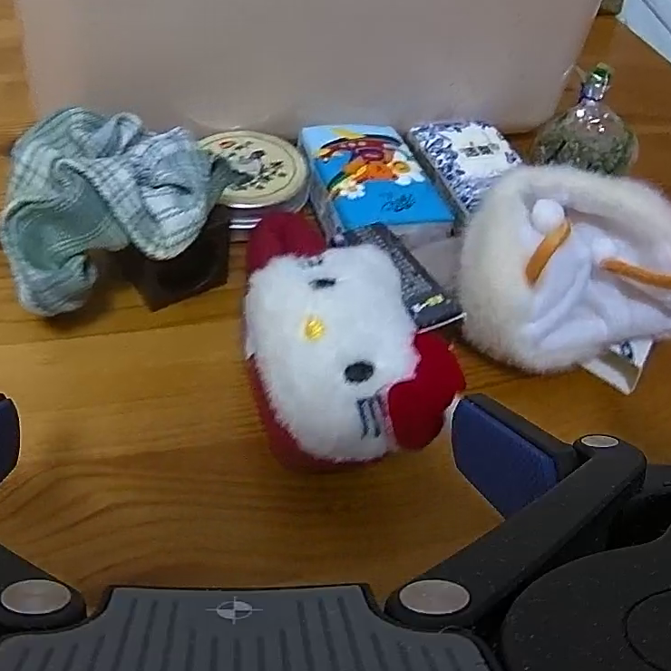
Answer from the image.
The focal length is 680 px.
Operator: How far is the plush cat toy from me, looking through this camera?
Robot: 6.9 in.
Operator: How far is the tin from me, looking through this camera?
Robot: 10.8 in.
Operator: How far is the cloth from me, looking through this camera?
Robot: 8.0 in.
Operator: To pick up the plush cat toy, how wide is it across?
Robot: 2.0 in.
